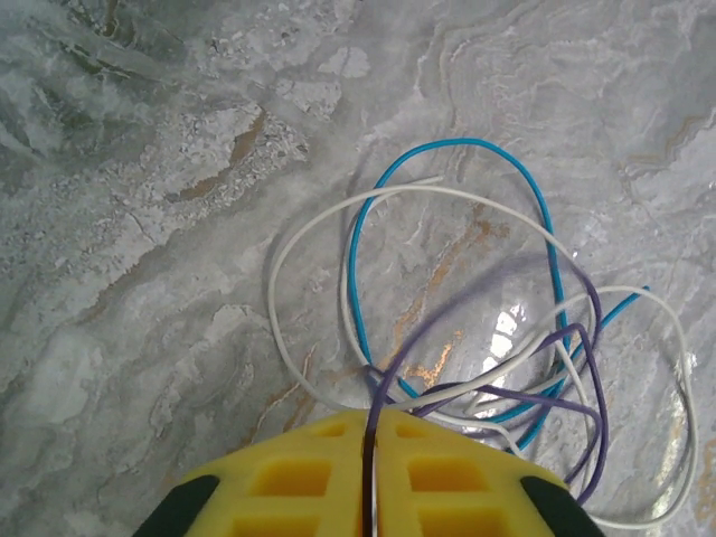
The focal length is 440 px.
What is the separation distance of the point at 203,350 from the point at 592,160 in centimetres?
14.5

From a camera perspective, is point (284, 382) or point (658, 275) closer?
point (284, 382)

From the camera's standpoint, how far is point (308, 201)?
0.440ft

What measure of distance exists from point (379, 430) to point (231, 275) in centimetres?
6.8

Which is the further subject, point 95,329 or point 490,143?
point 490,143

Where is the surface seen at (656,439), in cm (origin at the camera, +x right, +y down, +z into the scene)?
(9.8, 5.7, 14.5)

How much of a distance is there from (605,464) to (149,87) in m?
0.185

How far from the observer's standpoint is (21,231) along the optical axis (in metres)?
0.117

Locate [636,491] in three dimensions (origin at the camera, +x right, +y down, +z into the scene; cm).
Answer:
(8.8, 7.2, 14.1)

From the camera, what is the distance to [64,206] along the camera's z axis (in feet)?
0.395

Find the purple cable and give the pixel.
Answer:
(593, 368)

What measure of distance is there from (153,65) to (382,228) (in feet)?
0.278

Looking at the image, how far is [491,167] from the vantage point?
148 mm

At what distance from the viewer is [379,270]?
0.444 feet

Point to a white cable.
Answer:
(313, 223)

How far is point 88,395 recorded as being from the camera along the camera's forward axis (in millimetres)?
115

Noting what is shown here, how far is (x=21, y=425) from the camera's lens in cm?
11.1

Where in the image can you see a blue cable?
(448,142)

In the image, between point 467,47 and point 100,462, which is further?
point 467,47

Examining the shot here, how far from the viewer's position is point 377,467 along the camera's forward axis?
6.7 centimetres
